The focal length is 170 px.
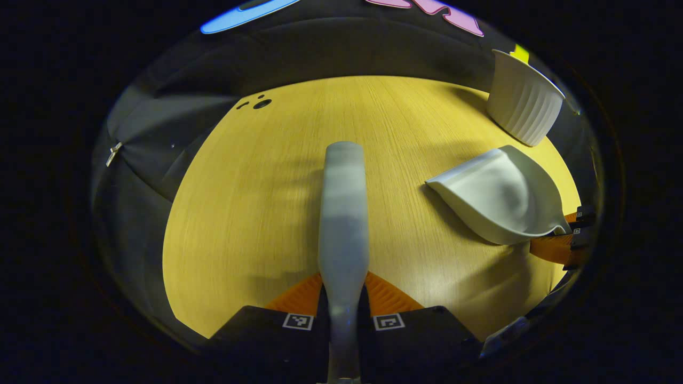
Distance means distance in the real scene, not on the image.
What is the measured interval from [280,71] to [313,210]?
48.5 cm

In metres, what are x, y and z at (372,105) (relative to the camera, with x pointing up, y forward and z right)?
(0.206, 0.297, 0.062)

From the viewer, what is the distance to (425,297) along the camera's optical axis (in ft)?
0.43

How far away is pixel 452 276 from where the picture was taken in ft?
0.45

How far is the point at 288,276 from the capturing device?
157 mm

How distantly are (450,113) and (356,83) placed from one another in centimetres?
25.6

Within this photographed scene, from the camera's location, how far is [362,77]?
385 millimetres

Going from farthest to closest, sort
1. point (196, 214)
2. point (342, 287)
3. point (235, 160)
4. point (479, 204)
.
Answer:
point (235, 160)
point (196, 214)
point (479, 204)
point (342, 287)

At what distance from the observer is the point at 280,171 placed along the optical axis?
233 mm

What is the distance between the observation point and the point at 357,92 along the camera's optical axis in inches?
13.09

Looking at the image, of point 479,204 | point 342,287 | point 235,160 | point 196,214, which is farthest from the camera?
point 235,160

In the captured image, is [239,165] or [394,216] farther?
[239,165]

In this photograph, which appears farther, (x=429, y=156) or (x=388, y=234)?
(x=429, y=156)

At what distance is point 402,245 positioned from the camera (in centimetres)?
16.4

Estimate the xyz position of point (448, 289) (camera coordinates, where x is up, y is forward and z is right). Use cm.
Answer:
(-11.6, 13.0, 11.5)

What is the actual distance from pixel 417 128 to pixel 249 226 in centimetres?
30.7

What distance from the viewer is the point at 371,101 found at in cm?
30.7

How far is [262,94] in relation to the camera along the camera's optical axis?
412 mm

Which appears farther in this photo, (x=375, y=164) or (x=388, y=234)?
(x=375, y=164)

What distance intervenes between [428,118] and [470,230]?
9.43 inches

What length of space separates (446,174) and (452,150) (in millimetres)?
71

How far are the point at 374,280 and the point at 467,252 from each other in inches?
4.80

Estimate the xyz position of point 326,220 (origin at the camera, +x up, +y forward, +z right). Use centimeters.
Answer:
(-2.0, 12.3, -1.1)
